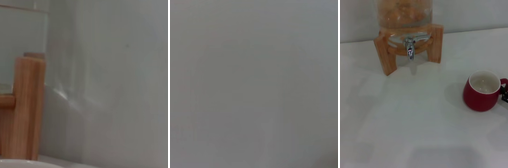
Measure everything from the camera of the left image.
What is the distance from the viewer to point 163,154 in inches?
18.90

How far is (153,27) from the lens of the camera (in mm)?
465

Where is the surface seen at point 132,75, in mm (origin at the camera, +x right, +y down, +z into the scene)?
(61, -11, 481)

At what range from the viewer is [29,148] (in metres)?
0.382

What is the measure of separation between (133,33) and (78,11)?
0.256 ft

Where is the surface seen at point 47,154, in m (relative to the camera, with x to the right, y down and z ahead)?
(-0.051, 0.099, 0.540)

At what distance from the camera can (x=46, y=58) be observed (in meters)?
0.522

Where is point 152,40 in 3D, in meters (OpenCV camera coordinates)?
(0.083, -0.053, 0.467)

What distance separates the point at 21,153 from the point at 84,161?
6.10 inches

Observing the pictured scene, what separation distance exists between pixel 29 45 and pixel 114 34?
0.397 feet

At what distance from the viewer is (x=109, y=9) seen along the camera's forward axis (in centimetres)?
48.1

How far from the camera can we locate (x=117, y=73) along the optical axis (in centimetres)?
48.8

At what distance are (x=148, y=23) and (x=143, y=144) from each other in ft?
0.494

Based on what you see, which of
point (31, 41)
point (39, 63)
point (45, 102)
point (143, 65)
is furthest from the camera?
point (45, 102)

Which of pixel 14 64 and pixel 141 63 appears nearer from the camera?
pixel 14 64

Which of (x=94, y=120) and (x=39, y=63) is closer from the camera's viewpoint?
(x=39, y=63)

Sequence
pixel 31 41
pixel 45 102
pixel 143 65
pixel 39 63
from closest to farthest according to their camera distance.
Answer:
1. pixel 39 63
2. pixel 31 41
3. pixel 143 65
4. pixel 45 102

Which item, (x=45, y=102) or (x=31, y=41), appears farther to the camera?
(x=45, y=102)

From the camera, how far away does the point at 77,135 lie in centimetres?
52.1

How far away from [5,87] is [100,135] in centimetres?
16.4

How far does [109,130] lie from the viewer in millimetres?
502

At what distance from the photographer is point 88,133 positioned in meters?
0.514

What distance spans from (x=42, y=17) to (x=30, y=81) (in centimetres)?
9.2
